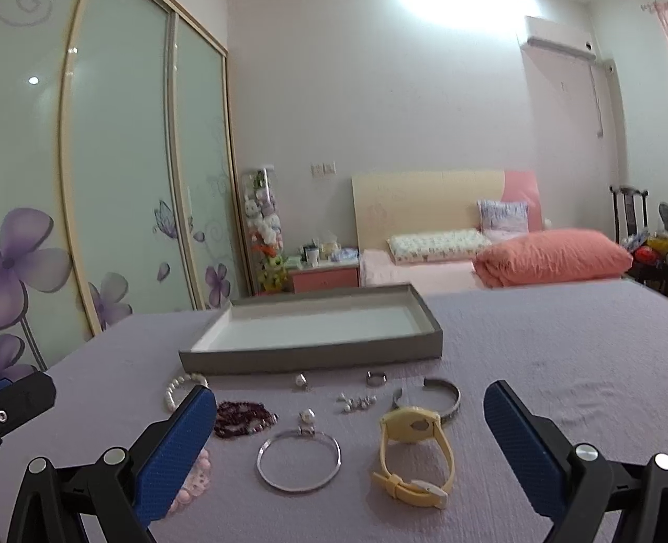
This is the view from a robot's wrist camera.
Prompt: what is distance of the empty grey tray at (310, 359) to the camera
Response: About 0.36 m

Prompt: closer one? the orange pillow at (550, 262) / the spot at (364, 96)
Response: The orange pillow at (550, 262)

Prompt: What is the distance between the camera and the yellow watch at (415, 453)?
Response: About 0.22 m

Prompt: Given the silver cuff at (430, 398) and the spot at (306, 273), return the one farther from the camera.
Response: The spot at (306, 273)

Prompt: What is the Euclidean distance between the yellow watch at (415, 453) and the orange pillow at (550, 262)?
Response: About 1.22 m

